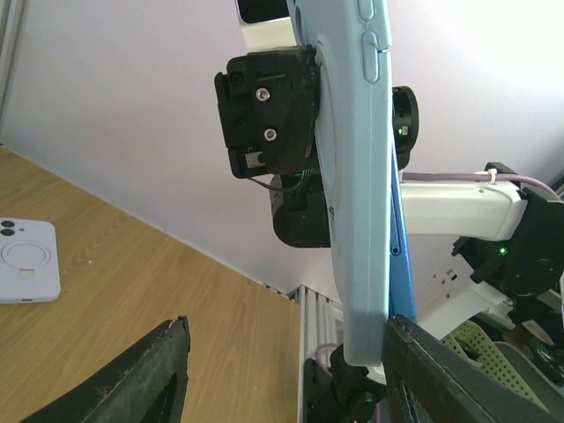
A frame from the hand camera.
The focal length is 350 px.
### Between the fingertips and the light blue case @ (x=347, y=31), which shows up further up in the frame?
the light blue case @ (x=347, y=31)

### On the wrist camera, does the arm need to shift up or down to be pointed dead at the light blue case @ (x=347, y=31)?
up

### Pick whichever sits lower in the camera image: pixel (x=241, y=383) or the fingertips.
pixel (x=241, y=383)

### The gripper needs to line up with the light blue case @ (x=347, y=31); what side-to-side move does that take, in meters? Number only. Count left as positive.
-0.016

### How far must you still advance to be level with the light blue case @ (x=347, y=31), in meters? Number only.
0.025

